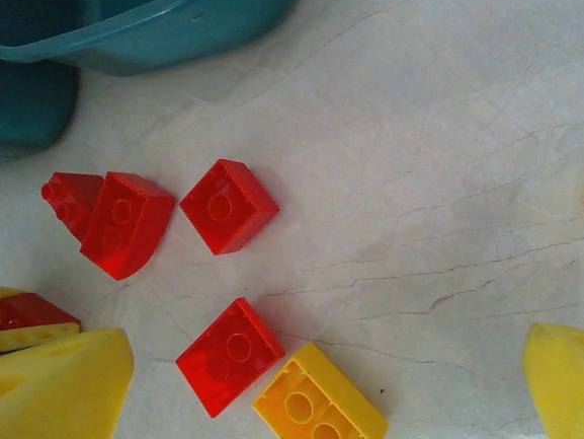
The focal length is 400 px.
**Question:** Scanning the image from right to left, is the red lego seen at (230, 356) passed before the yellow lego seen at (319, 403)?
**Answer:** No

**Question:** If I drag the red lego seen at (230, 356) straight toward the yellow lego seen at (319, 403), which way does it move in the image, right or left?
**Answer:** Right

